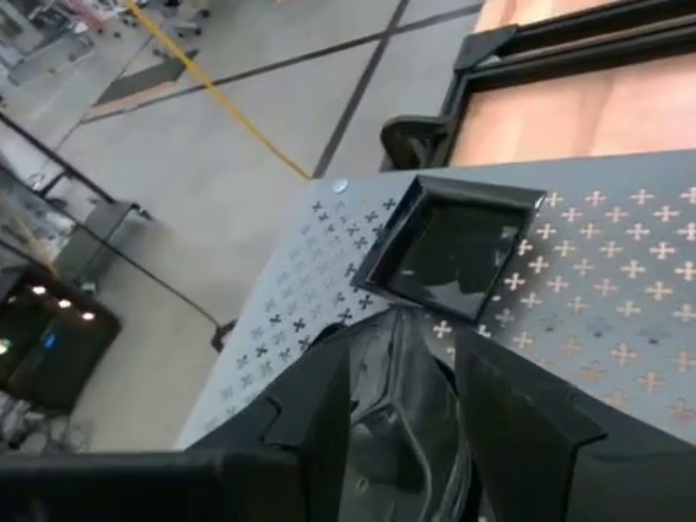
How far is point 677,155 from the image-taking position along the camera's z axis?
0.173 metres

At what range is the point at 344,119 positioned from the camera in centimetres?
223.2

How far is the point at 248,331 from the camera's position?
24.3 centimetres

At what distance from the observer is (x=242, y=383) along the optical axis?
0.225 meters

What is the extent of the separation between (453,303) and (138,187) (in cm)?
315.5

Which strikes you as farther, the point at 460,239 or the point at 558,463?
the point at 460,239

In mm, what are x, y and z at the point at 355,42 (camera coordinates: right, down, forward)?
(44, -1215, 2618)

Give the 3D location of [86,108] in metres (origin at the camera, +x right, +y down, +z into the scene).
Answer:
(-2.609, -1.525, 4.693)

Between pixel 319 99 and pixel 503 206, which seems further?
pixel 319 99

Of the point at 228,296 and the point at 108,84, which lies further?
the point at 108,84

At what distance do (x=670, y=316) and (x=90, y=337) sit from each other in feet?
7.684

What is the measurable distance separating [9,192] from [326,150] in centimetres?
180.3

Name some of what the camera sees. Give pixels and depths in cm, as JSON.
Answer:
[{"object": "square plate", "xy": [451, 254], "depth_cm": 20.0}, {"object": "grey perforated stand", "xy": [641, 313], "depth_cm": 15.2}]

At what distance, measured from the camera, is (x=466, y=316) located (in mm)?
175

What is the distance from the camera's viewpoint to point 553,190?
194 mm

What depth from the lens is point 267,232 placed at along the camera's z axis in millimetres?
2035

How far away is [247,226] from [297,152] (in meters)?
0.444

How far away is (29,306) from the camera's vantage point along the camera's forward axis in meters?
1.930
